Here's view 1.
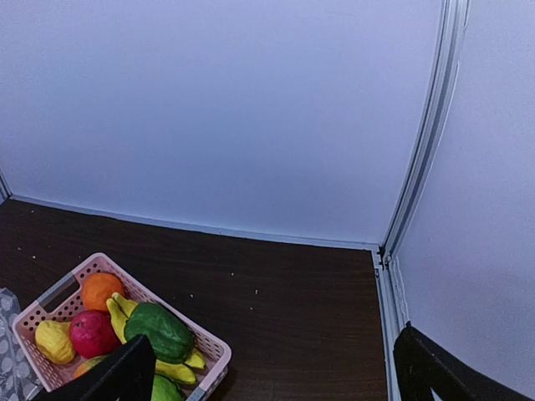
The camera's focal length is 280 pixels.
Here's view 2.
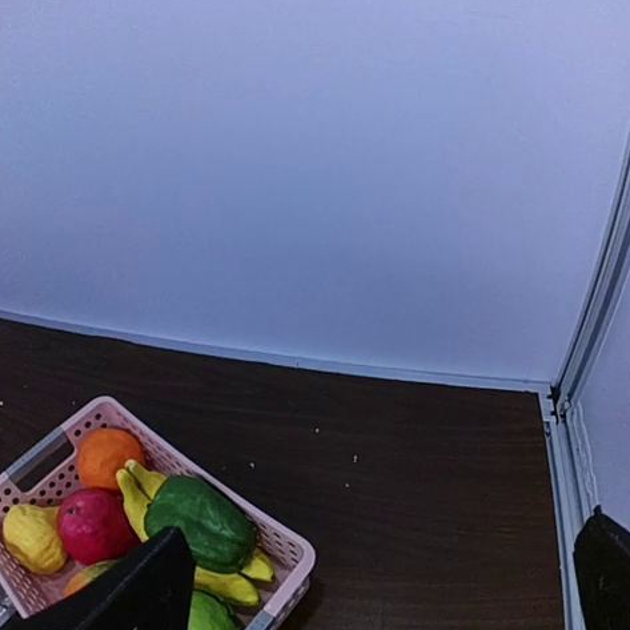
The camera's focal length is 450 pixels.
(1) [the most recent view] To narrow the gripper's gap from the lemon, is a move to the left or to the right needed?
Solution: left
